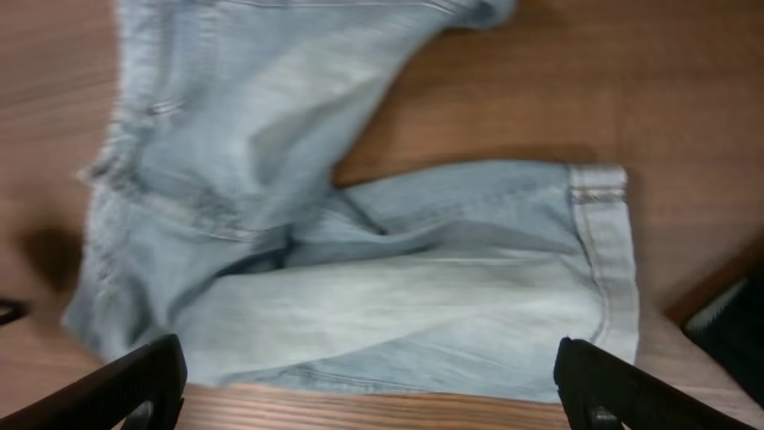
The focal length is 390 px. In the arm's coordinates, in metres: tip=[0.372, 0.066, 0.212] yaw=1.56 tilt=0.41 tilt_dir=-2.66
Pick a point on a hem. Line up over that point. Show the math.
Hem: pixel (603, 250)
Going straight down, the gripper lands at: (436, 238)
Offset right in the picture ≈ 0.117 m
Offset up in the picture ≈ -0.002 m
Picture right, in the arm's axes = (cos(yaw), sin(yaw)) = (cos(1.56), sin(1.56)) = (0.011, 1.000)
Picture up, in the arm's axes = (-sin(yaw), cos(yaw)) = (-1.000, 0.011)
Move = offset right · picture right + offset up · picture up = 0.117 · (0.011, 1.000) + (-0.002) · (-1.000, 0.011) = (0.003, 0.117) m
Goal = tip + move = (0.372, 0.066) + (0.003, 0.117) = (0.375, 0.183) m
Distance to move = √(0.003² + 0.117²) = 0.117 m
Lined up before the move (within 0.02 m)? 0.117 ≥ 0.02, so no
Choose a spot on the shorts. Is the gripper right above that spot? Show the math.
Shorts: pixel (357, 239)
Going straight down, the gripper lands at: (436, 238)
Offset right in the picture ≈ -0.065 m
Offset up in the picture ≈ -0.002 m
Picture right, in the arm's axes = (cos(yaw), sin(yaw)) = (cos(1.56), sin(1.56)) = (0.011, 1.000)
Picture up, in the arm's axes = (-sin(yaw), cos(yaw)) = (-1.000, 0.011)
Move = offset right · picture right + offset up · picture up = -0.065 · (0.011, 1.000) + (-0.002) · (-1.000, 0.011) = (0.001, -0.065) m
Goal = tip + move = (0.372, 0.066) + (0.001, -0.065) = (0.373, 0.001) m
Distance to move = √(0.001² + (-0.065)²) = 0.065 m
Lined up (within 0.02 m)? 0.065 ≥ 0.02, so no
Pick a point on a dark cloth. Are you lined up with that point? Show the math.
Dark cloth: pixel (738, 323)
Going straight down, the gripper lands at: (436, 238)
Offset right in the picture ≈ 0.200 m
Offset up in the picture ≈ -0.047 m
Picture right, in the arm's axes = (cos(yaw), sin(yaw)) = (cos(1.56), sin(1.56)) = (0.011, 1.000)
Picture up, in the arm's axes = (-sin(yaw), cos(yaw)) = (-1.000, 0.011)
Move = offset right · picture right + offset up · picture up = 0.200 · (0.011, 1.000) + (-0.047) · (-1.000, 0.011) = (0.049, 0.199) m
Goal = tip + move = (0.372, 0.066) + (0.049, 0.199) = (0.421, 0.265) m
Distance to move = √(0.049² + 0.199²) = 0.205 m
Lined up (within 0.02 m)? 0.205 ≥ 0.02, so no
